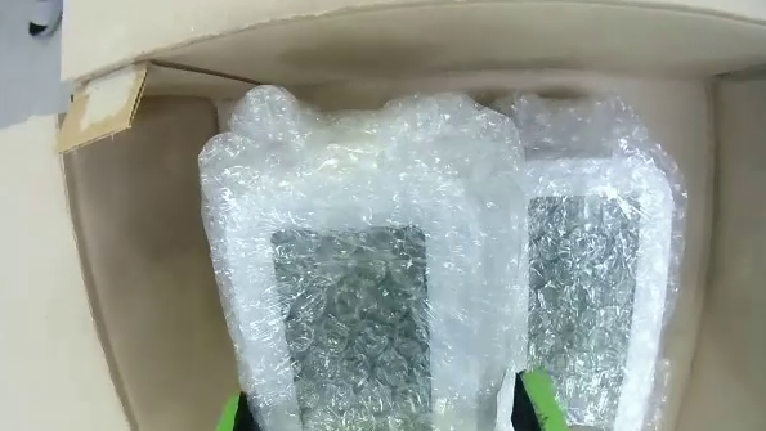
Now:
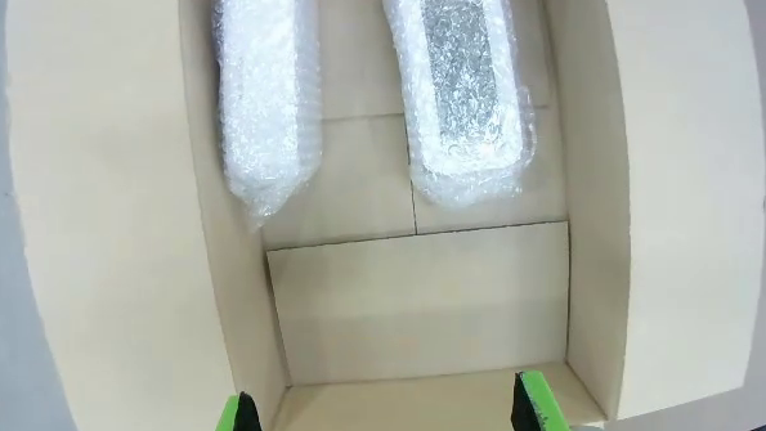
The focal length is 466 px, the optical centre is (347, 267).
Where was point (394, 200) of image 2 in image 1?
out of view
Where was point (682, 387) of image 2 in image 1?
out of view
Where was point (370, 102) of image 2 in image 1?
hidden
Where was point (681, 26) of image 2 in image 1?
out of view
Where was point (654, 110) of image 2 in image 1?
out of view
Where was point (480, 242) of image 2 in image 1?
out of view
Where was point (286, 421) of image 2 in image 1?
out of view
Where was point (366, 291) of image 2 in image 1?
out of view
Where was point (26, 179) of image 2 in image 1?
out of view
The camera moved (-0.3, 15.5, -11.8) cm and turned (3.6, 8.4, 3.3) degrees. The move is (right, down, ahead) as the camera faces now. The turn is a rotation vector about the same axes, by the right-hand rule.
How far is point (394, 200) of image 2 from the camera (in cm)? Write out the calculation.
In image 1: out of view, so can't triangulate
Depth by eye: about 36.5 cm
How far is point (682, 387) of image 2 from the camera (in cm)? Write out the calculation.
In image 1: out of view, so can't triangulate
Depth by eye: about 29.8 cm
